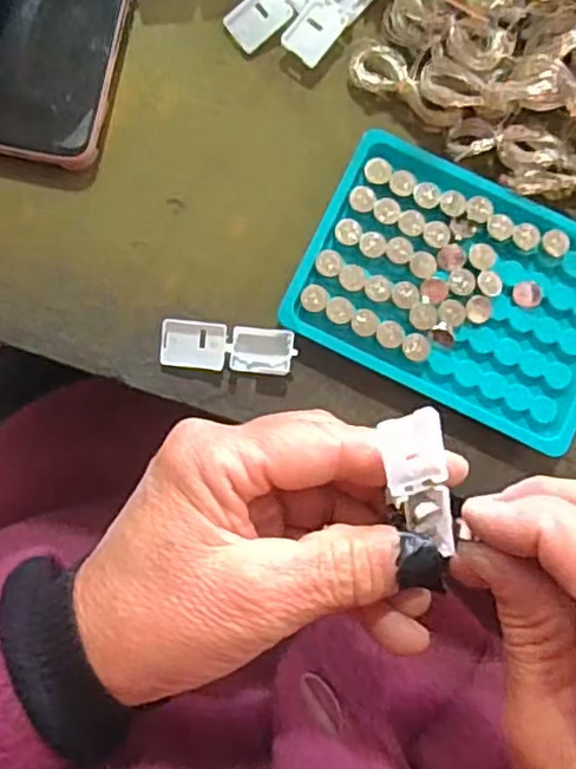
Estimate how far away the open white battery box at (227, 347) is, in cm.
29.4
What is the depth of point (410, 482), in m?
0.222
